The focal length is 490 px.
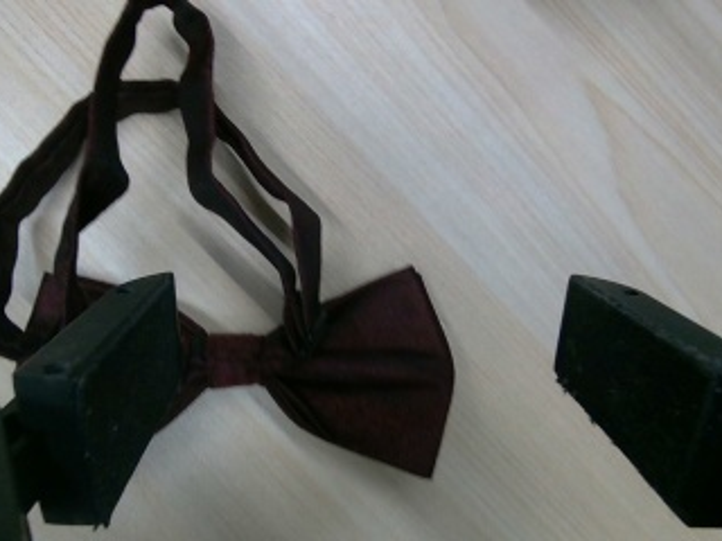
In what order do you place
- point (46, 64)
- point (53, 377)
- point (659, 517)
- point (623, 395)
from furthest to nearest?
1. point (659, 517)
2. point (46, 64)
3. point (623, 395)
4. point (53, 377)

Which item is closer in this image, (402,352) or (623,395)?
(623,395)

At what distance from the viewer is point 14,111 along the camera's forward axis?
0.14 m

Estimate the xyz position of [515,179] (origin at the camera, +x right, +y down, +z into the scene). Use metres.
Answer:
(0.049, -0.029, 0.160)

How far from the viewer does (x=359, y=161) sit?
0.502 ft

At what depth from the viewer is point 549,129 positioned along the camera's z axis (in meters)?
0.16

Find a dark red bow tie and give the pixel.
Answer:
[357, 357]

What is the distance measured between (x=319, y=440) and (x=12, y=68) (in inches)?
5.75

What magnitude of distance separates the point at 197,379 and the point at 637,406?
0.369 ft

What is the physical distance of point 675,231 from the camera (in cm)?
16.8

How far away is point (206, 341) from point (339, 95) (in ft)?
0.28

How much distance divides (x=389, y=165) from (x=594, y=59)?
7.6 centimetres

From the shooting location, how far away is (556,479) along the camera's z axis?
163mm

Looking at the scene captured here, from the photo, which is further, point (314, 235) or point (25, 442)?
point (314, 235)

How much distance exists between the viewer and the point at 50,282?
0.14 m

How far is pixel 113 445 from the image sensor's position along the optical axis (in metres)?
0.07

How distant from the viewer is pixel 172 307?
0.298 feet

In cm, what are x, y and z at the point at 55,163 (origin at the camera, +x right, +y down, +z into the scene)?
(-9.1, -3.2, 13.9)
